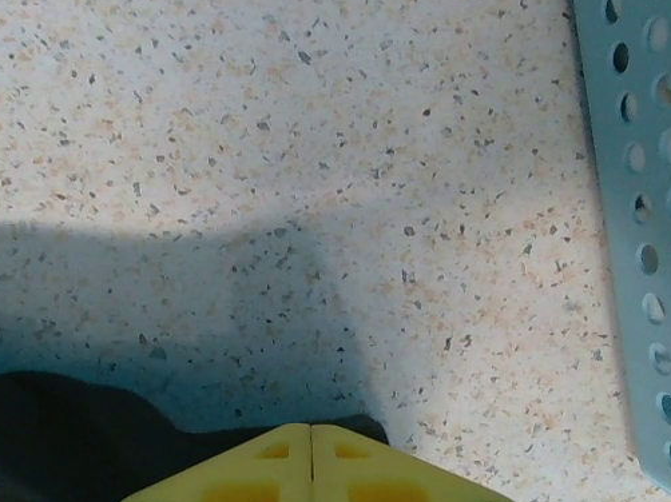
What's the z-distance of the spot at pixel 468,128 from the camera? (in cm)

about 17.7 centimetres

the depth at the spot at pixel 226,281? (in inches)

about 6.6 inches

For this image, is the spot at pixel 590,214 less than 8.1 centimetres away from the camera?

nope

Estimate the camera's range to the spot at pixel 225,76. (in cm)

about 16.8 centimetres

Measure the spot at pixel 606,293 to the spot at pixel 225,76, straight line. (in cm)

about 14.6 centimetres

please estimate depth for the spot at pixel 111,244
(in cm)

about 16.3 centimetres

